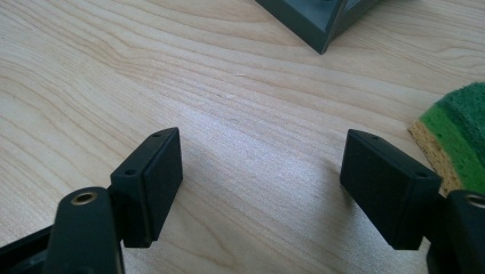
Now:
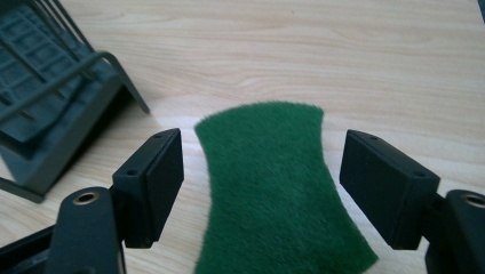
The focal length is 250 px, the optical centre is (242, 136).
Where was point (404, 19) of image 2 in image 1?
out of view
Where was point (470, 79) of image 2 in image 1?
out of view
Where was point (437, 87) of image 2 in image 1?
out of view
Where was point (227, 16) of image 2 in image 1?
out of view
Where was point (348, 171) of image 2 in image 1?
on the gripper
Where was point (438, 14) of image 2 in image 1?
out of view
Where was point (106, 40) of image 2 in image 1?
out of view
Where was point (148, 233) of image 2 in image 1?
on the gripper
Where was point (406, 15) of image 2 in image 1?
out of view
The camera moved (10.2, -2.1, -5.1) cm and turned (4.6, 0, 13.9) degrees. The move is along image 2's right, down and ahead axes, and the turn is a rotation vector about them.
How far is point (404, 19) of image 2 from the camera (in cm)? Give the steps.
Same point in image 1: out of view, so can't triangulate
Depth by eye: about 21.5 cm
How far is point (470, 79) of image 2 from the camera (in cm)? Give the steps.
Same point in image 1: out of view, so can't triangulate
Depth by eye: about 17.4 cm
